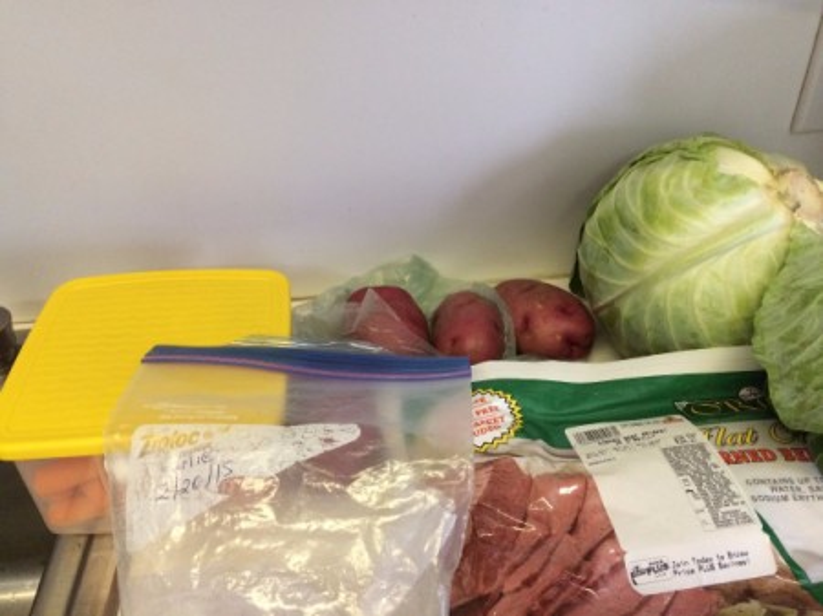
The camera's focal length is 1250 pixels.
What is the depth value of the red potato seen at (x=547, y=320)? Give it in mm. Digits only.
875
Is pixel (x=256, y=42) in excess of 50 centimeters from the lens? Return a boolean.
True
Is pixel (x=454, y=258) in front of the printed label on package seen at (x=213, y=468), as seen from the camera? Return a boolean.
False
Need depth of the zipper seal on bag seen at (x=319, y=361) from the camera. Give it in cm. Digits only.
72.0
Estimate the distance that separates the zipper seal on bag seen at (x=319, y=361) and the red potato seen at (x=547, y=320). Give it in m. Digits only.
0.215
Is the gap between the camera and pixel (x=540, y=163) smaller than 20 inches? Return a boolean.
False
